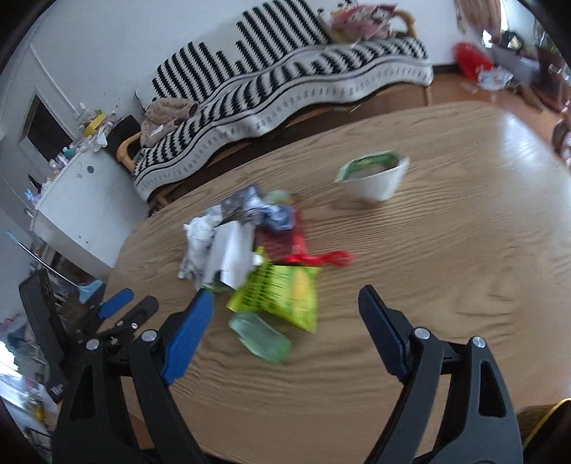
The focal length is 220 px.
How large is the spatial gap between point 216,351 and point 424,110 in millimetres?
570

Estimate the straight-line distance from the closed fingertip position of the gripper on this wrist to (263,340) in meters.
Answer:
0.118

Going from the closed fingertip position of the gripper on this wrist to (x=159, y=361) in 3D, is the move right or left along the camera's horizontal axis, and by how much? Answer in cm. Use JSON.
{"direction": "left", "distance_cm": 4.8}

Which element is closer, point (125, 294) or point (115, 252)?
point (125, 294)

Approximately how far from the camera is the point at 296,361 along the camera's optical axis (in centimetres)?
20.4

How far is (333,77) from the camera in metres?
0.683

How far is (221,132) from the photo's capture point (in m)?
0.834

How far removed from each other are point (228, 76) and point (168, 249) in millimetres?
1149

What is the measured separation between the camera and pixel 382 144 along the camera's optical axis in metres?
0.328

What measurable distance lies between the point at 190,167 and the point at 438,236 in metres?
1.016

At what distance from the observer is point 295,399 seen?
17.9cm

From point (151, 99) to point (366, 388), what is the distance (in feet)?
5.679

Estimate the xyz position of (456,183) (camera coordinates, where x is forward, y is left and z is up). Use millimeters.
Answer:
(231, -235, 70)

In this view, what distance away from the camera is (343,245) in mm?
260

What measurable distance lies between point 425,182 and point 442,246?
0.101 metres

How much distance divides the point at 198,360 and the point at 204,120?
92.6 centimetres

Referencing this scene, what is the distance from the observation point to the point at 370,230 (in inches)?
10.07

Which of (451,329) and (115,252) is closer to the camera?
(451,329)

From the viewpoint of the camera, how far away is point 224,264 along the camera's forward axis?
0.250 m

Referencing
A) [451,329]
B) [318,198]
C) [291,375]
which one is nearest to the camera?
[451,329]

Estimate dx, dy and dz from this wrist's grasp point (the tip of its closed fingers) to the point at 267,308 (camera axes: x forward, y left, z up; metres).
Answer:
(0.084, 0.020, -0.039)

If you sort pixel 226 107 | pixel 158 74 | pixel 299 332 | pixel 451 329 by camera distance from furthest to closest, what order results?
1. pixel 158 74
2. pixel 226 107
3. pixel 299 332
4. pixel 451 329

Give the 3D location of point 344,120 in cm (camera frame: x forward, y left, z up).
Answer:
(123.2, -36.8, 72.4)

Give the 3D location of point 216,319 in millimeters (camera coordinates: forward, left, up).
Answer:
(276, 98, -118)

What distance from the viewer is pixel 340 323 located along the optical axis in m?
0.211

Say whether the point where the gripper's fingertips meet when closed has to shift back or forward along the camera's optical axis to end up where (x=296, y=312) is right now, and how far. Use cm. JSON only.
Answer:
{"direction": "forward", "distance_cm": 8.6}

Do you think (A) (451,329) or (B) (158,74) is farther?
(B) (158,74)
